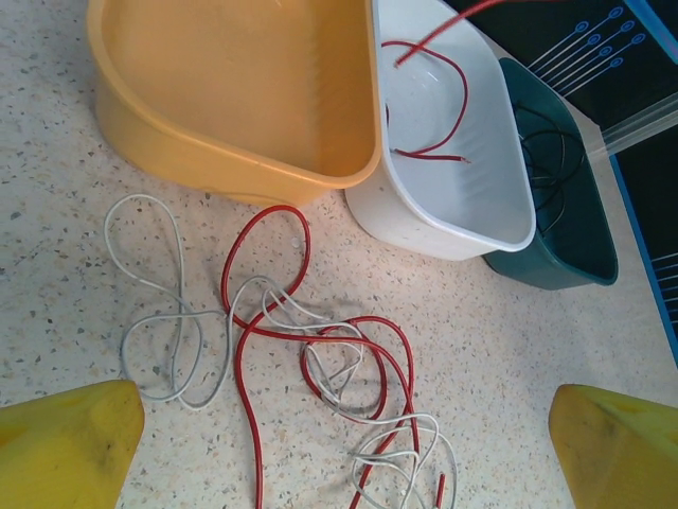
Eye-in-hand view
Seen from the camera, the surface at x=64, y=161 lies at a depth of 20.9 centimeters.
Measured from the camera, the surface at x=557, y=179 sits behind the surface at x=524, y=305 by 7.7 centimeters.
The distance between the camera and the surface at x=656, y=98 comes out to 73.0 centimeters.
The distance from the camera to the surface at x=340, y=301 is 28.2 centimeters.
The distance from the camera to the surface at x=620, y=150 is 79.8 centimeters.
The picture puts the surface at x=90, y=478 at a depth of 7.7 centimeters.
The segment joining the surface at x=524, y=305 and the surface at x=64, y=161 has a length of 40.1 centimeters.
